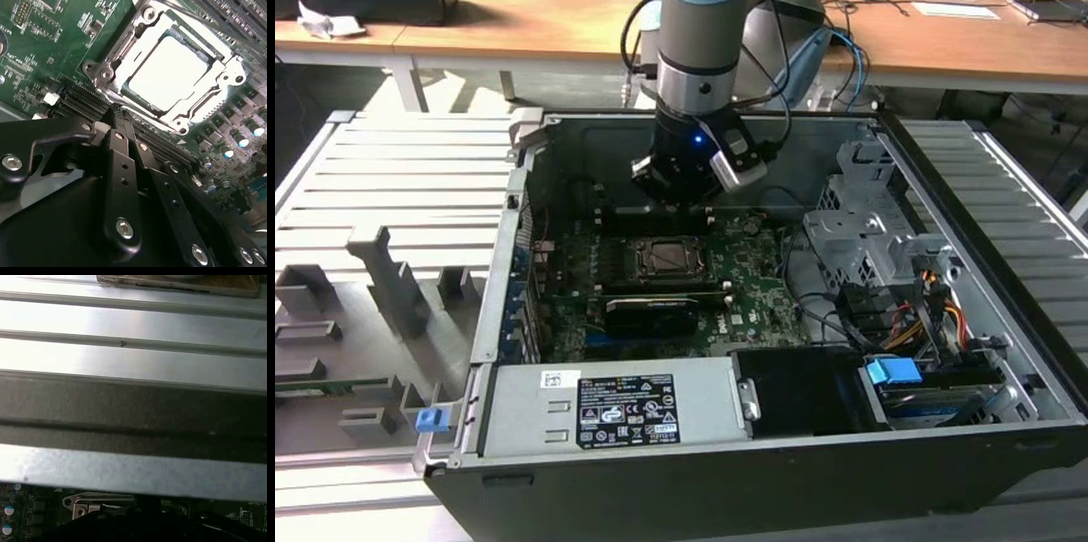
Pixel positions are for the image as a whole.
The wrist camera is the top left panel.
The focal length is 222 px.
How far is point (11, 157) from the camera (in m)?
0.07
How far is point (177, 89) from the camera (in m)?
0.16
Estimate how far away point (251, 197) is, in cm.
22.1
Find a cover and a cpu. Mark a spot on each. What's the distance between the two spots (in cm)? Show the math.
Cover: pixel (144, 50), depth ~ 14.5 cm
Cpu: pixel (169, 69), depth ~ 15.0 cm
Offset in the image plane ~ 2.1 cm
Depth offset = 15.0 - 14.5 = 0.5 cm
Straight-line distance = sqrt(offset in the image plane**2 + depth offset**2) = sqrt(2.1**2 + 0.5**2) = 2.2 cm
